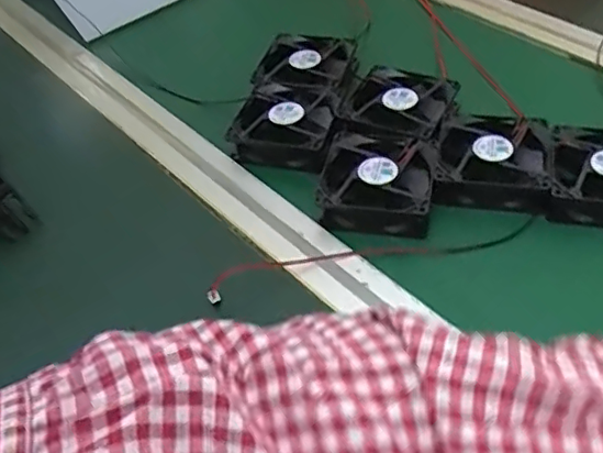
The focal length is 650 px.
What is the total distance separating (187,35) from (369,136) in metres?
0.432

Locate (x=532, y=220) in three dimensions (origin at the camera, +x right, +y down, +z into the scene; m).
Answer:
(0.160, -0.004, 0.444)

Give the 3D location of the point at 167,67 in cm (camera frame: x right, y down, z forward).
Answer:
(-18.3, -21.8, 89.3)

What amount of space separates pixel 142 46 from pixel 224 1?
0.123 m

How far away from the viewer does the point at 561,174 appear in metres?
0.448

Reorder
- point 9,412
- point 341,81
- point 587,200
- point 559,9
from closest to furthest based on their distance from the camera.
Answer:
point 9,412 < point 587,200 < point 341,81 < point 559,9

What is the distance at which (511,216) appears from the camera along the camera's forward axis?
45.2 centimetres

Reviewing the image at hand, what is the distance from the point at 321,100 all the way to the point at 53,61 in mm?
371

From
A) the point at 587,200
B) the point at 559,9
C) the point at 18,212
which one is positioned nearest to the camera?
the point at 587,200

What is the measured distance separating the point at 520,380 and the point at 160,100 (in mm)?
496

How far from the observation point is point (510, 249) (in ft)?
1.457

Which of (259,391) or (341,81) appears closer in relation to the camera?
(259,391)

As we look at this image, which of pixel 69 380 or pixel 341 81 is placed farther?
pixel 341 81

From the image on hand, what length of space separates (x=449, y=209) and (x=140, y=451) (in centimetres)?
31.3

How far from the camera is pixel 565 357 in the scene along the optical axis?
251 millimetres

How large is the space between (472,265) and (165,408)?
11.10 inches

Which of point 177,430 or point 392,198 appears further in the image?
point 392,198

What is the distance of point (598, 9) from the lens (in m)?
0.744

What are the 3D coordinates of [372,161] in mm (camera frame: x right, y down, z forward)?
(52, -48, 473)

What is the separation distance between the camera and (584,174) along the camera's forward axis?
1.449 feet

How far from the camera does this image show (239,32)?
0.936m

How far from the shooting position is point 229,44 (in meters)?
0.943

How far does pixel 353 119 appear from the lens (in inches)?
20.24
